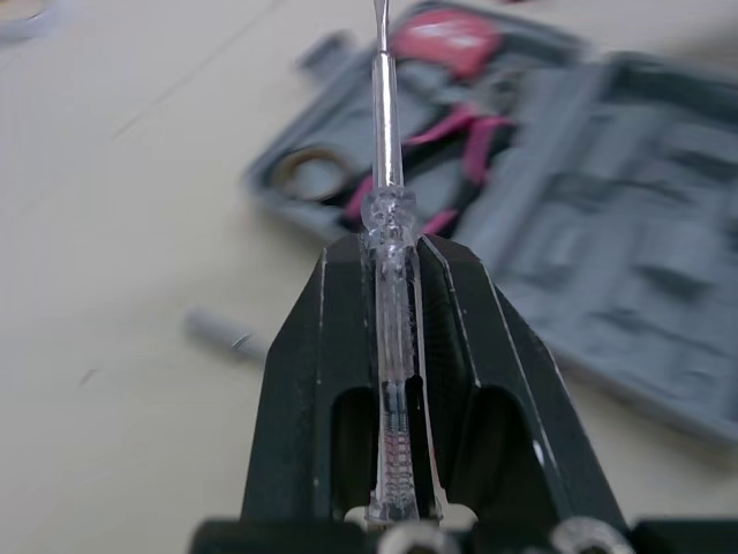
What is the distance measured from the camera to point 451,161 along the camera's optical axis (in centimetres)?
26.0

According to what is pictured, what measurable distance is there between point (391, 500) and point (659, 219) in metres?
0.21

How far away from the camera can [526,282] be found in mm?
206

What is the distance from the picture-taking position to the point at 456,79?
29.1 centimetres

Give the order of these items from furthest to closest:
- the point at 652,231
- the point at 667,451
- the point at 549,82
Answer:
the point at 549,82, the point at 652,231, the point at 667,451

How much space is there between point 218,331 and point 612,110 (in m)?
0.26

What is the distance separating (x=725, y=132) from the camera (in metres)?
0.25

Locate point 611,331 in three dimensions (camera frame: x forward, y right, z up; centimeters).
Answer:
(19.0, 10.3, -2.3)

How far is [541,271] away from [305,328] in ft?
0.55

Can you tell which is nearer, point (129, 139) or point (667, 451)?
point (667, 451)

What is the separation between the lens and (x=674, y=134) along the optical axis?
0.25 metres

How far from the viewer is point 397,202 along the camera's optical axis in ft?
0.33

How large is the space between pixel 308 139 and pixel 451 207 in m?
0.11

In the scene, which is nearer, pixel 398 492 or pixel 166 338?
pixel 398 492

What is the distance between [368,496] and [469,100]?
26.3cm

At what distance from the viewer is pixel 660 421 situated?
16.9 cm

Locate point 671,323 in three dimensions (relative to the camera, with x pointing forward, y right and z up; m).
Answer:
(0.189, 0.128, -0.020)

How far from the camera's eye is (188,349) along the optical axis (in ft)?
0.73

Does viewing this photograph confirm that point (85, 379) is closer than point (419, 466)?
No

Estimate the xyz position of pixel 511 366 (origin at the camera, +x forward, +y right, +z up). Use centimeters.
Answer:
(6.1, 1.9, -1.2)

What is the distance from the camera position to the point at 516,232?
0.745 ft

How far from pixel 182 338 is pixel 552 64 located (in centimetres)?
28.3

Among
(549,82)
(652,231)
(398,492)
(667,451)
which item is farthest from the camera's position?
(549,82)
